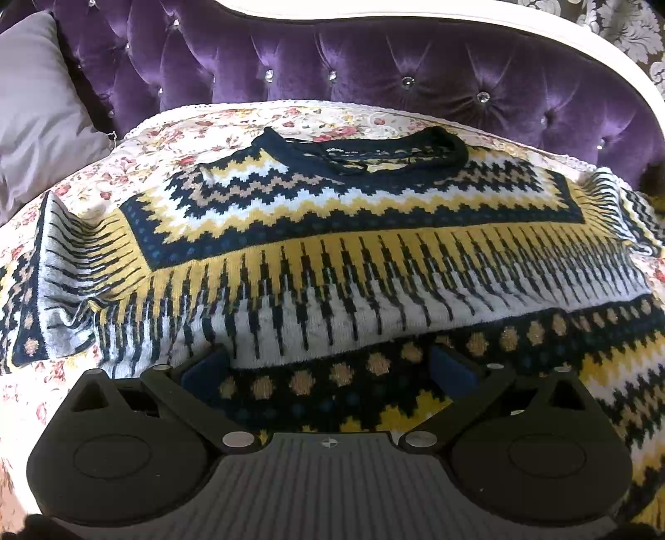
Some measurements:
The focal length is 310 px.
Q1. Give a pixel on the tufted purple headboard, and its distance along the optical axis in inches.
A1. (373, 75), 13 in

Q2. Point to a knitted sweater, then give the depth in inches.
A2. (332, 233), 7 in

Q3. Looking at this photo, what's the depth of the floral bed cover at (137, 150)? In inches, please. Round it.
A3. 11 in

